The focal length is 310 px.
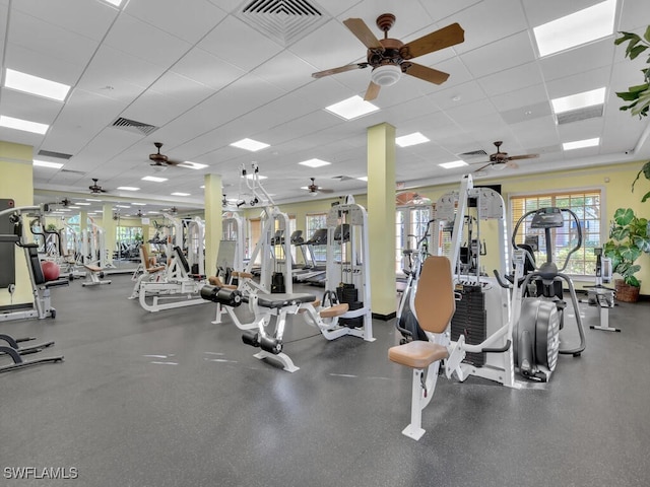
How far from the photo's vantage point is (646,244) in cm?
575

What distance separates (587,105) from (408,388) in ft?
14.6

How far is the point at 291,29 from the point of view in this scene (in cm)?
270

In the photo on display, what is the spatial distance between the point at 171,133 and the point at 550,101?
18.6ft

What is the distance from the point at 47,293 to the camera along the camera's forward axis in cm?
523

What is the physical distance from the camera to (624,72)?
3342mm

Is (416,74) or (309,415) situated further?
(416,74)

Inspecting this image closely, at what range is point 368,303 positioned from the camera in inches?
157

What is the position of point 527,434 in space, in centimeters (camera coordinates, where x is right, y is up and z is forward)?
(131, -124, 203)

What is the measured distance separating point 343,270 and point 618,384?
2.95 m

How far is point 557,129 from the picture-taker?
5.08 metres

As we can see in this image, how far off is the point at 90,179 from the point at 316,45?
8724 mm

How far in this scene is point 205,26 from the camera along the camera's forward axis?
8.75 feet

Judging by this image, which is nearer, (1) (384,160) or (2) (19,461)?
(2) (19,461)

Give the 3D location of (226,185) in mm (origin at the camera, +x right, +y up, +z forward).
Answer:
(-3045, 1814, 9711)

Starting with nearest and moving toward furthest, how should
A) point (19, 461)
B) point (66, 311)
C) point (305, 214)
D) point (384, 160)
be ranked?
point (19, 461), point (384, 160), point (66, 311), point (305, 214)

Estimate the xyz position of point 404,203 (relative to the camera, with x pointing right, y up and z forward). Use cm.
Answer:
(214, 108, 841)

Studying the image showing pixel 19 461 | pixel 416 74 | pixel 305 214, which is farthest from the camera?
pixel 305 214

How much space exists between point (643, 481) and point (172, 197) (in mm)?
13286

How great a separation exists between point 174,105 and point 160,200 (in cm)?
893

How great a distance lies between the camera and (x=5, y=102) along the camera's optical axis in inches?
161

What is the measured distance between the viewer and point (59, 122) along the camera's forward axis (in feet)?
15.6

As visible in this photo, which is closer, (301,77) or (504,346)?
(504,346)
